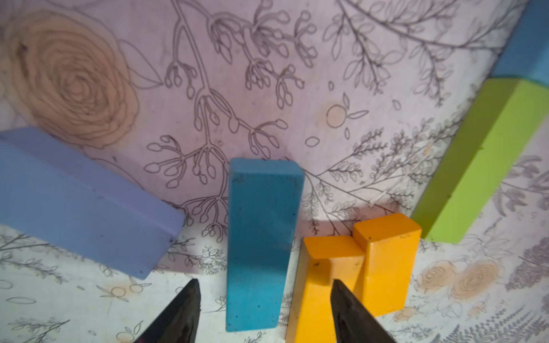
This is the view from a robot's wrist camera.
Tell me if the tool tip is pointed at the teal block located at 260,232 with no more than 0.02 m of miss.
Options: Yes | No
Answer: No
